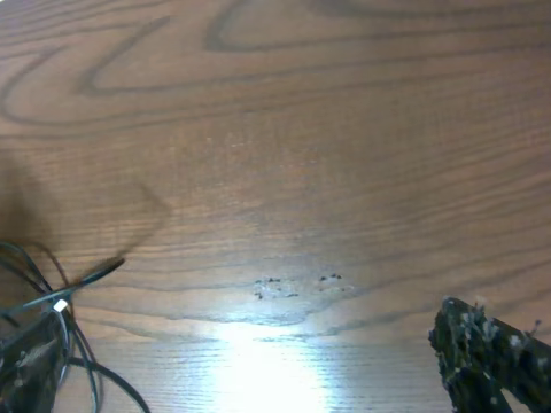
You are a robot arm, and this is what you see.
> In three-dimensional space, how far apart are the surface at [379, 148] and the surface at [312, 324]?
(A) 14.8 centimetres (B) 8.9 centimetres
(A)
> How far is it from the surface at [239, 286] over to the surface at [442, 197]?
(A) 3.0 centimetres (B) 17.3 centimetres (C) 5.4 centimetres (D) 9.6 centimetres
(B)
> The surface at [312, 324] closer than 75 centimetres to the lens?
(A) No (B) Yes
(B)
> Tell me the distance from the viewpoint to the surface at [242, 135].
(A) 61.2 centimetres (B) 31.0 centimetres
(B)
